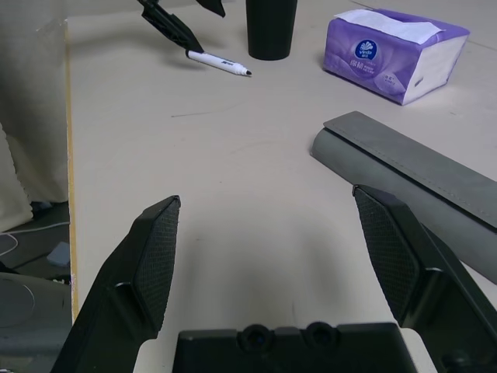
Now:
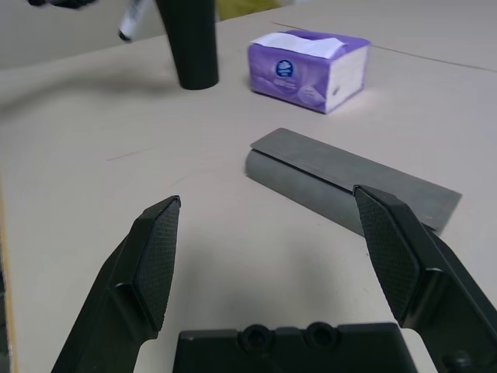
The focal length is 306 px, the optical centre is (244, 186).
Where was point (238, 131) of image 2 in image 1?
[305, 109]
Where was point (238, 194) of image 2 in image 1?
[301, 172]
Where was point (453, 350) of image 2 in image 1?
on the gripper
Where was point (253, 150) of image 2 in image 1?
[325, 129]
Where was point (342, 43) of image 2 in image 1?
[438, 29]
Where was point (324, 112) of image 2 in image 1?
[401, 103]
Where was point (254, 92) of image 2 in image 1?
[325, 71]
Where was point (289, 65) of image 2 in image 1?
[372, 46]
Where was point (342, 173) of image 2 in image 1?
[422, 169]
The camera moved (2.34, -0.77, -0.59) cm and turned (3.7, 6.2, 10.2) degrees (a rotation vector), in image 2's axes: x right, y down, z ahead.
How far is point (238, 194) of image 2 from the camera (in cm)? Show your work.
Match in image 1: (301, 172)
Lens distortion: small
With the camera's turn undone = (301, 172) rotated by (-3.7, -6.2, -10.2) degrees = (266, 185)
Disparity in x = 266 − 238 = 28 px
Pixels from centre = 266 − 244 = 22 px
Depth = (focal length × move right − pixels from centre × move ahead) ÷ disparity = (306 × 2.34 − 22 × (-0.59)) ÷ 28 = (716.04 − (-12.98)) ÷ 28 = 729.02 ÷ 28 = 26.0 cm
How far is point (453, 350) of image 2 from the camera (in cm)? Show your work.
Match in image 1: it moves with the camera, so can't triangulate
Estimated depth ≈ 7.3 cm
